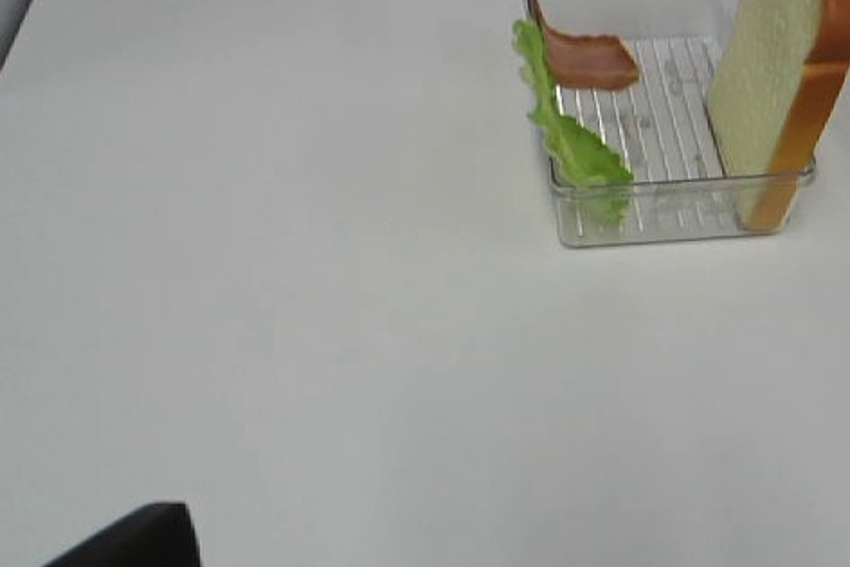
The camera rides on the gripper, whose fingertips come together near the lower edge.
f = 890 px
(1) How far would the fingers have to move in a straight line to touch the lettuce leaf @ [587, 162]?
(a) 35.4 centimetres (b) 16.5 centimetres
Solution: a
